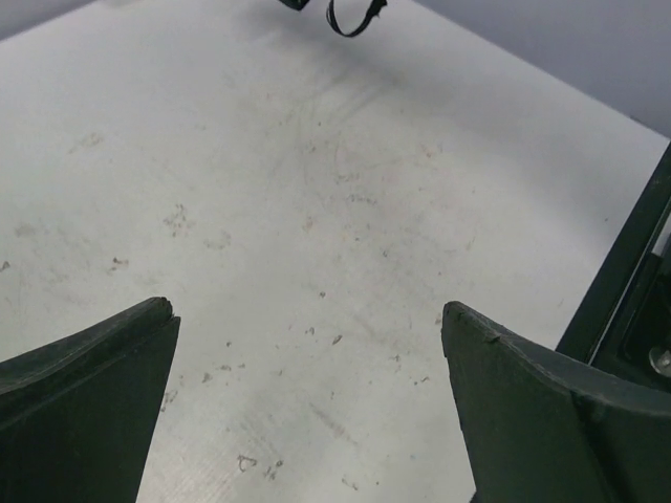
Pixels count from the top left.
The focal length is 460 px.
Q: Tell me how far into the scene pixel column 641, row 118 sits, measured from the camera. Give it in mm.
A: 656mm.
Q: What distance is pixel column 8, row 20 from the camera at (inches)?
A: 21.0in.
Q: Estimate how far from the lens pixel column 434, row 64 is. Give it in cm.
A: 62.1cm.
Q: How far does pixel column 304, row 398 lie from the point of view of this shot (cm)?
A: 36.4cm.
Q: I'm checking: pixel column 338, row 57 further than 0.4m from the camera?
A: Yes.
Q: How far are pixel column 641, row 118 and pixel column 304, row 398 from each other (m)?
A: 0.627m.
